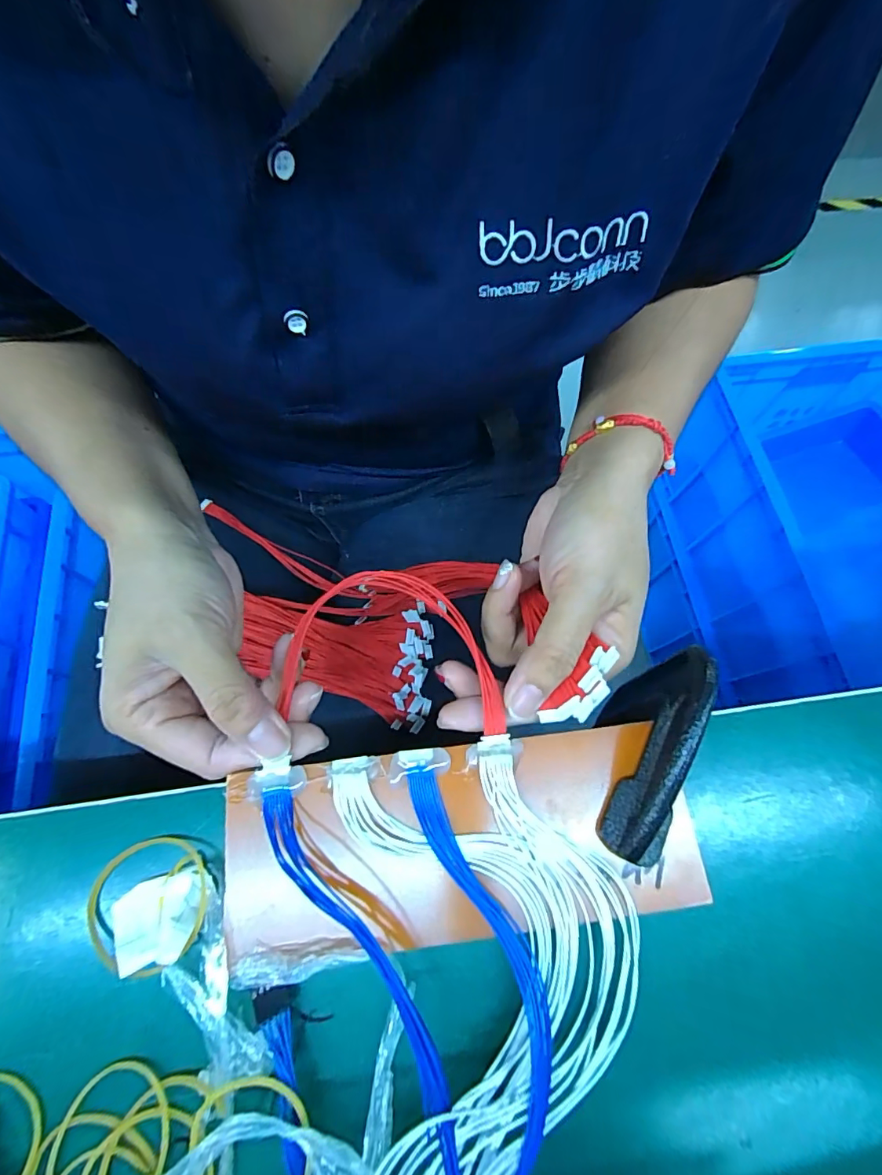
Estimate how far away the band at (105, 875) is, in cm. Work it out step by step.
Opposite edges: (146, 839), (146, 977)
True span ≈ 5.6 cm
Span in the image = 977 − 839 = 138 px
Focal length ≈ 480 px
Depth = focal length × true span ÷ span in the image = 480 × 5.6 ÷ 138 = 19.5 cm
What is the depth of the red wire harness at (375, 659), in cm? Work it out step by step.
Opposite edges: (242, 660), (489, 663)
True span ≈ 11.8 cm
Span in the image = √((489 − 242)² + (663 − 660)²) = 247 px
Depth = focal length × true span ÷ span in the image = 480 × 11.8 ÷ 247 = 22.9 cm
